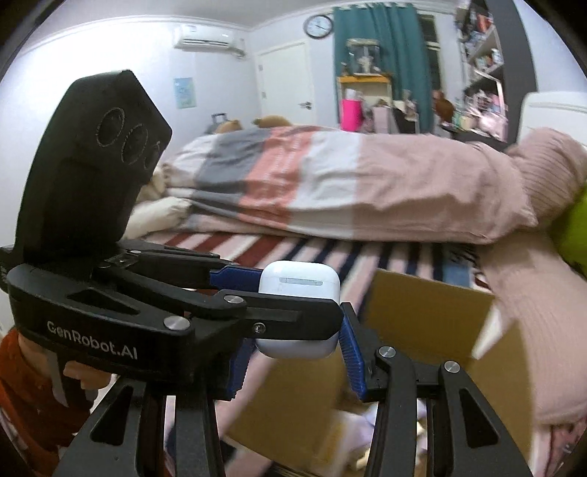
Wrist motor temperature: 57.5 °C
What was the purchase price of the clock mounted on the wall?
Cannot tell from the photo.
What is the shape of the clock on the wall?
The clock on the wall is round.
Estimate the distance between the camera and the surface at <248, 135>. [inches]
Approximately 28.4 in.
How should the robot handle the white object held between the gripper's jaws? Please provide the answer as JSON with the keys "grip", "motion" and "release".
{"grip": "firm enough to prevent slipping, without crushing the object", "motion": "slow and steady", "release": "open the jaws only once the object is supported or safely above its destination"}
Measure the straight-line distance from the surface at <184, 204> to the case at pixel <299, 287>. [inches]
Approximately 26.8 in.
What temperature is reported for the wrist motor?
The reported wrist motor temperature is 57.5 °C.
